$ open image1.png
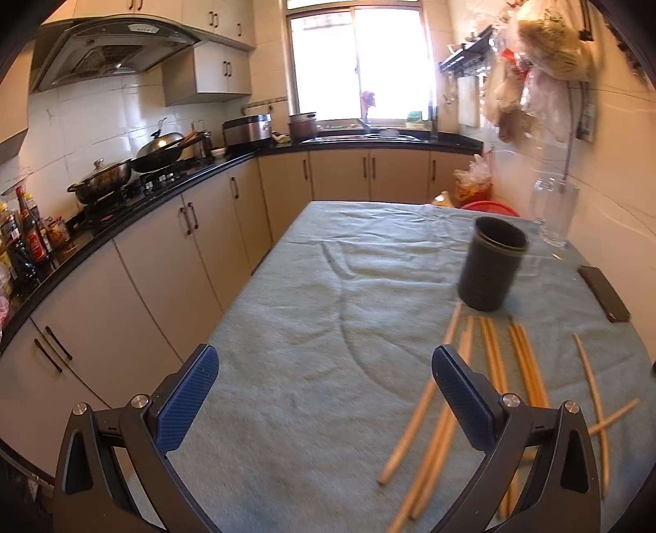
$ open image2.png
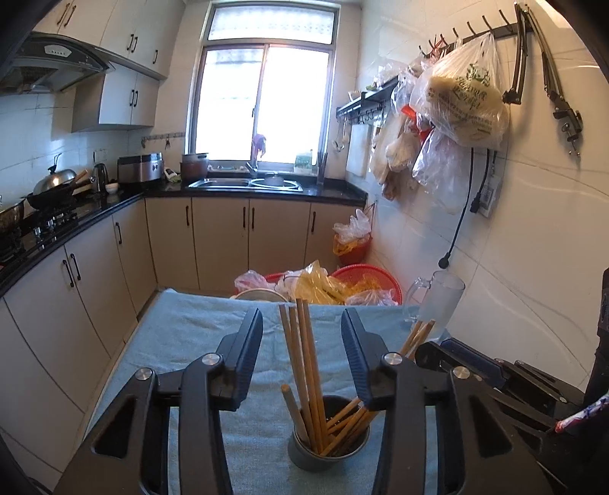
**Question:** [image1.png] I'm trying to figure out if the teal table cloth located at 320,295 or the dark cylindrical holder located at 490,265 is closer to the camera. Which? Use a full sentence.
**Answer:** Of the teal table cloth located at 320,295 and the dark cylindrical holder located at 490,265, the shallower in depth is the dark cylindrical holder.

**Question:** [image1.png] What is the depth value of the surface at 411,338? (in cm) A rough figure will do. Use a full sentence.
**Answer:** The z-distance from the camera to the surface at 411,338 is 26 centimetres.

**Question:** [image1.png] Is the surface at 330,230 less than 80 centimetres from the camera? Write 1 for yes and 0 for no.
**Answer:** 1

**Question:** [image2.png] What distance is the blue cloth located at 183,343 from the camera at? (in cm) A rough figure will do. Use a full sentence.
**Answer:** Along the camera's viewing axis, the blue cloth located at 183,343 is 38 centimetres out.

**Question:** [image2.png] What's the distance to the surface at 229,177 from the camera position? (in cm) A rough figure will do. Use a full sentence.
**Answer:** The surface at 229,177 sits 171 centimetres from the camera.

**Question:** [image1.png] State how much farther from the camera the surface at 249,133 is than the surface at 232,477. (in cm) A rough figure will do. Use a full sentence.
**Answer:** The distance from the camera to the surface at 249,133 exceeds that to the surface at 232,477 by 124 centimetres.

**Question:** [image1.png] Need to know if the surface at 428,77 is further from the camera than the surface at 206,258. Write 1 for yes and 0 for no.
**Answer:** 1

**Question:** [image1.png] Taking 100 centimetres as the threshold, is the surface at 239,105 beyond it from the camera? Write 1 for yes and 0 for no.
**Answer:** 1

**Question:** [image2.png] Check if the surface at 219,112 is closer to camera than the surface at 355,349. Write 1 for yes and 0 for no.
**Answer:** 0

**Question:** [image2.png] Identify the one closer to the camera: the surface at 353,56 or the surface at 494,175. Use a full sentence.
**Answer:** Comparing how far the surface at 353,56 and the surface at 494,175 are from the camera, the nearer is the surface at 494,175.

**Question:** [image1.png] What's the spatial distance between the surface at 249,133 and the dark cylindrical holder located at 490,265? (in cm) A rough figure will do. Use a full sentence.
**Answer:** The estimated distance from the dark cylindrical holder located at 490,265 to the surface at 249,133 is 159 centimetres.

